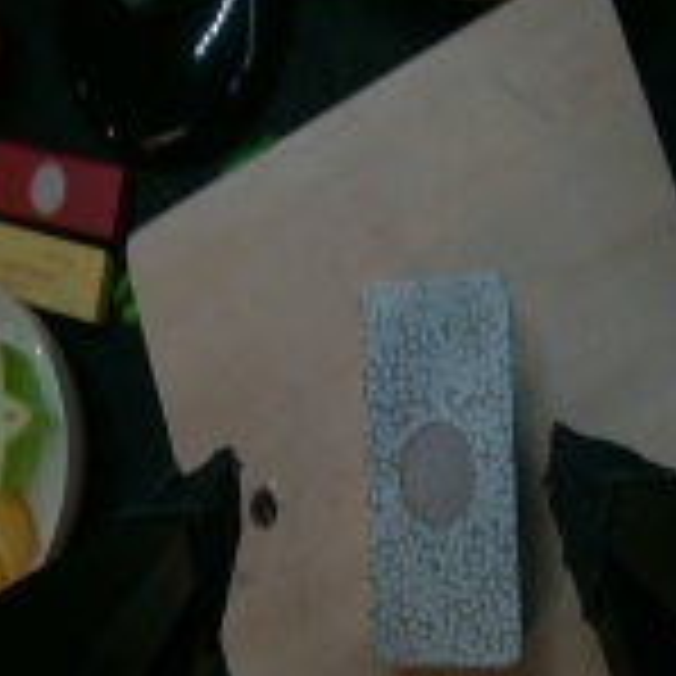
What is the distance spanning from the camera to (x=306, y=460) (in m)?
0.206

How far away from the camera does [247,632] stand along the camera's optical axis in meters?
0.206

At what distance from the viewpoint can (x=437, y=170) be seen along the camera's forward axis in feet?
0.678

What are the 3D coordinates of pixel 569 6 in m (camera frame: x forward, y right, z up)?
(0.203, 0.066, 0.070)

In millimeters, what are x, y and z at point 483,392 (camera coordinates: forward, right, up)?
(176, 36, -10)

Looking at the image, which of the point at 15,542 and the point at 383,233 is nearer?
the point at 383,233

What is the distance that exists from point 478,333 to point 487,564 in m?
0.043

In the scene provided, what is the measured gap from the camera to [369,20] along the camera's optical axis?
30.5cm

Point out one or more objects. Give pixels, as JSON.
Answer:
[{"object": "small pale block", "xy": [446, 460]}]

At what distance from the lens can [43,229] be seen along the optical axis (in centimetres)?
33.2

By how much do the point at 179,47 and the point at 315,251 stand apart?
13.4 centimetres

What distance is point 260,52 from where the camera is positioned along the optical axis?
30.5 cm

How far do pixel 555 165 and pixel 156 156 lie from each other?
0.184m

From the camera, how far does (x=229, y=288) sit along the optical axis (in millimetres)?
216

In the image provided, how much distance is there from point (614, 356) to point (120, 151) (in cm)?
22.6

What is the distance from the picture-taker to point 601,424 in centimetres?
19.0
